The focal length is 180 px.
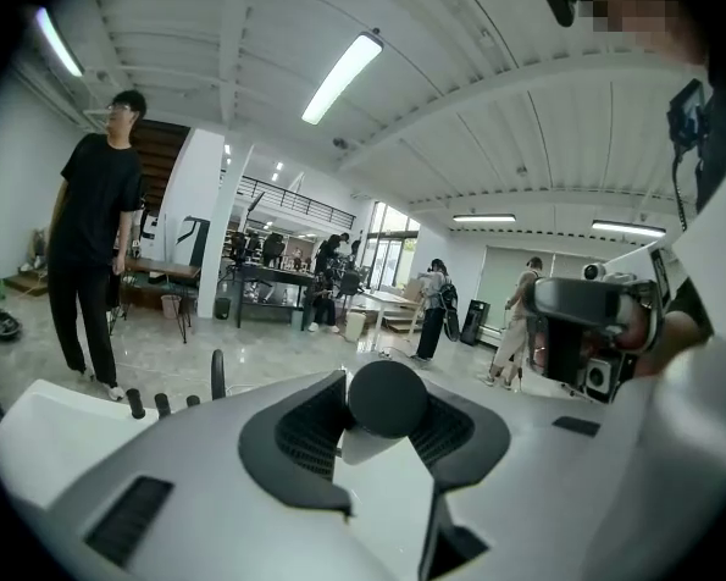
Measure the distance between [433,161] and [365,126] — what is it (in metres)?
1.092

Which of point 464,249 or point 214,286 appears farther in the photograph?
point 464,249

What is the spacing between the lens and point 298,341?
8.059ft

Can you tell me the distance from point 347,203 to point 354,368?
221.72 inches

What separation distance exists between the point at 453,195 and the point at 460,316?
10.513ft

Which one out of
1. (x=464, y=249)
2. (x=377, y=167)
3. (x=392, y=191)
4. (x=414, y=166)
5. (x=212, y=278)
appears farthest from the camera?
(x=464, y=249)

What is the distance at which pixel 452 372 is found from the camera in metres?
2.408

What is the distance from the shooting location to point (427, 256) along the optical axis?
18.280 ft

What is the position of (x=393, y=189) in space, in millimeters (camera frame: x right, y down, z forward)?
(631, -2112, 3503)

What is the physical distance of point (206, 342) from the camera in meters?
1.682

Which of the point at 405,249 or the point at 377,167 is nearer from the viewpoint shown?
the point at 377,167

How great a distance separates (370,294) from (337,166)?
2381 mm

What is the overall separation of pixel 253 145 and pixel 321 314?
2.905 metres

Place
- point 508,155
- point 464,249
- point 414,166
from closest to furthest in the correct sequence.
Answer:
point 508,155 → point 414,166 → point 464,249

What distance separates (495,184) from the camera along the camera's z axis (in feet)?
7.149

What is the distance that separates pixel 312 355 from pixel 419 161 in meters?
3.087

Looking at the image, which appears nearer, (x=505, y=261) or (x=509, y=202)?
(x=509, y=202)

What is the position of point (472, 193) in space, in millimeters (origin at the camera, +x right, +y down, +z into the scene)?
(1937, -1707, 2693)

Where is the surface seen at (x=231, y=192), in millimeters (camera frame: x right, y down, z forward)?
(-1857, -1348, 2066)

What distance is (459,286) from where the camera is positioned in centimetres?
483.2

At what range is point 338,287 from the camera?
3351mm

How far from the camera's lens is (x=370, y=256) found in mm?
5787

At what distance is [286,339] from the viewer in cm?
239.5
